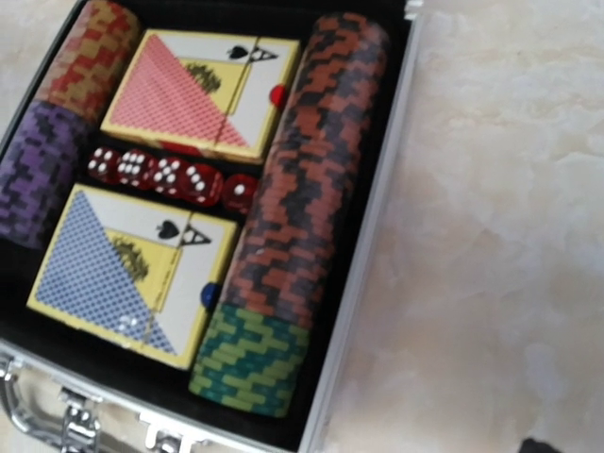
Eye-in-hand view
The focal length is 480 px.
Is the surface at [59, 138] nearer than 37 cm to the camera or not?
yes

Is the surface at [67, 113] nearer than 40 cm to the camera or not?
yes

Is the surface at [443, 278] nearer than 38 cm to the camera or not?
yes

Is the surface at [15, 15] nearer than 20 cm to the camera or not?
no

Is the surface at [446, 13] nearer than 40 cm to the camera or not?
yes

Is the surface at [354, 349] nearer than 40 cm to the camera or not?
yes

